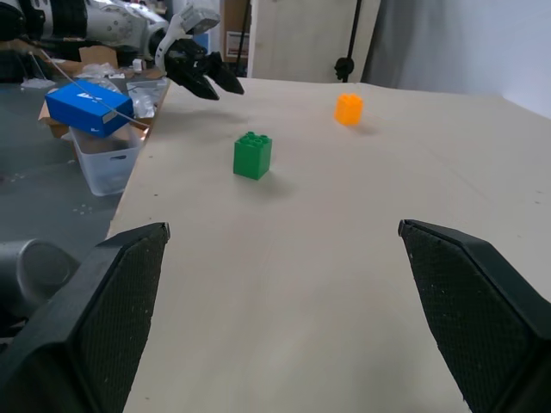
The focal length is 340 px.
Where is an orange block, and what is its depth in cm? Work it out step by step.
Pixel: (349, 103)
Endpoints: (346, 125), (352, 93)
Span in pixels = sqrt((352 - 346)^2 + (125 - 93)^2) = 33 px
True span: about 5.0 cm
Distance from the camera = focal length * true span / span in pixels = 340 * 5.0 / 33 = 51.5 cm
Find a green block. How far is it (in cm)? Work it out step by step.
Pixel: (253, 148)
Endpoints: (249, 178), (254, 133)
Span in pixels = sqrt((254 - 249)^2 + (178 - 133)^2) = 45 px
True span: about 4.8 cm
Distance from the camera = focal length * true span / span in pixels = 340 * 4.8 / 45 = 36.3 cm
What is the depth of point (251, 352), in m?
0.199
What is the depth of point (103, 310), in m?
0.062
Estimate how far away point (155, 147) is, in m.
0.407
